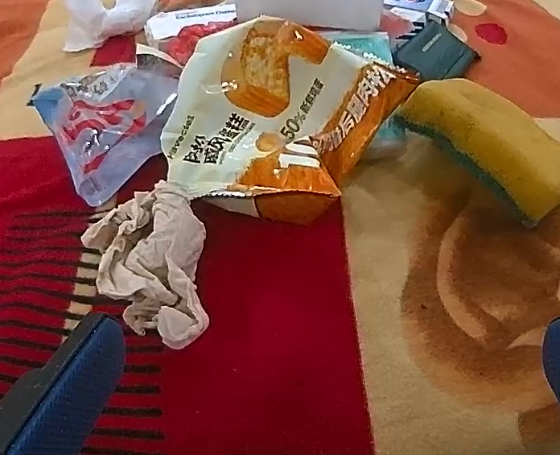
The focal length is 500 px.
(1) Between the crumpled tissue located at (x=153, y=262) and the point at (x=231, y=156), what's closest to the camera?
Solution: The crumpled tissue located at (x=153, y=262).
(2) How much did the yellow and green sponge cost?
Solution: Can't tell from the photo.
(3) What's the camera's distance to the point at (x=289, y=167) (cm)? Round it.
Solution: 22 cm.
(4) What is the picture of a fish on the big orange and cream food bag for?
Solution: The bag doesn't show a fish; it has a picture of what looks like a piece of cake or bread.
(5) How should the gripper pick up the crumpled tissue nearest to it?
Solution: Pinch a raised fold gently and lift slowly so the thin tissue doesn't tear.
